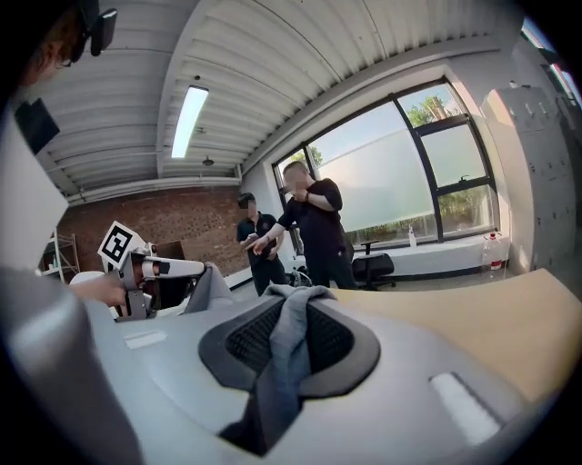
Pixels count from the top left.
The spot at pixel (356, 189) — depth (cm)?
197.9 cm
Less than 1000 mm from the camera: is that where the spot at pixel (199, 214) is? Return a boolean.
false
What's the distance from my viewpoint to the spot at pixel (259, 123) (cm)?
185.1 cm
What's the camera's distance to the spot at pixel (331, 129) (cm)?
193.7 cm
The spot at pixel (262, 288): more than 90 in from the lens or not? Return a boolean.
false
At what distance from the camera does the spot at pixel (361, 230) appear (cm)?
208.0 cm
